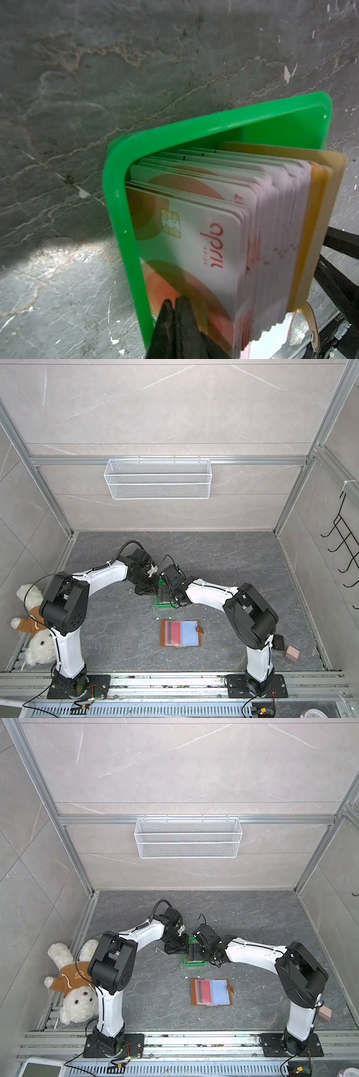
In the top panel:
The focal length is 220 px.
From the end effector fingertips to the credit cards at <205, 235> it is 40 millimeters.
